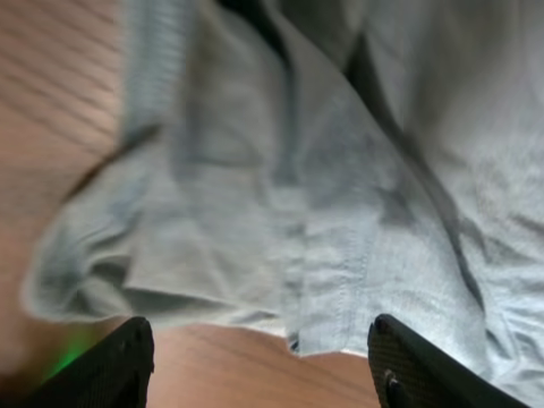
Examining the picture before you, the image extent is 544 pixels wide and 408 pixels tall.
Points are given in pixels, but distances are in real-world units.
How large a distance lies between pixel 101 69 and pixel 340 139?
82 mm

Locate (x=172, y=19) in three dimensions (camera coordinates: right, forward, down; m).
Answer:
(-0.029, 0.108, -0.055)

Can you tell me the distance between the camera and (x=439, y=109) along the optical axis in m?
0.127

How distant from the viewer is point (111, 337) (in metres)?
0.077

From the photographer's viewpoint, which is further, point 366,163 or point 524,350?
point 524,350

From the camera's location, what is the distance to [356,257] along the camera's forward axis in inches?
6.13

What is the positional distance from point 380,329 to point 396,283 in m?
0.078

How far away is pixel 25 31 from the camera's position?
107mm

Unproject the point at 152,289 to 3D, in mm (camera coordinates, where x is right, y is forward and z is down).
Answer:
(-51, 154, 36)

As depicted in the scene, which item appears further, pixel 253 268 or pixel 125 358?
pixel 253 268

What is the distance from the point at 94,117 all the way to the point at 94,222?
0.039m

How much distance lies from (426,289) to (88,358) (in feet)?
0.456

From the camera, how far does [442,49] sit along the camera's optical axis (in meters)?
0.116

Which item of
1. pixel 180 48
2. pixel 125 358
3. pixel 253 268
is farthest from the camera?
pixel 253 268

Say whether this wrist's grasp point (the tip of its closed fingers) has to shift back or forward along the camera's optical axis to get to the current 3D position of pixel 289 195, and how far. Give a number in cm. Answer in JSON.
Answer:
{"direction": "forward", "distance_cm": 4.5}

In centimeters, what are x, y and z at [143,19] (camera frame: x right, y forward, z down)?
(-3.8, 10.7, -5.5)

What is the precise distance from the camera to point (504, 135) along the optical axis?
0.133m

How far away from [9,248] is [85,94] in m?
0.083

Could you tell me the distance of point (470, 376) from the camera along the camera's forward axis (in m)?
0.063

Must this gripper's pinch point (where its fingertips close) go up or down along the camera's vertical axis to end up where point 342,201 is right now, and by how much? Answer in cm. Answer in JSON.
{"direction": "up", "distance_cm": 3.5}

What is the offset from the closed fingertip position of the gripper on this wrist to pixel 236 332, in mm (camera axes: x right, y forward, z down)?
(-15, 99, 34)

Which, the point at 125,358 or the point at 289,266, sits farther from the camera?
the point at 289,266

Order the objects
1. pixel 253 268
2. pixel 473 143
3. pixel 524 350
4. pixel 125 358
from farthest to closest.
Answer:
pixel 524 350 > pixel 253 268 > pixel 473 143 > pixel 125 358

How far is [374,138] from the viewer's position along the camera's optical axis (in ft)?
0.426

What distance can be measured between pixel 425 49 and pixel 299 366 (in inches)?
6.99

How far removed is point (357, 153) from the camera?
0.133 metres

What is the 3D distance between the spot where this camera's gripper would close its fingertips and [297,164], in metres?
0.063
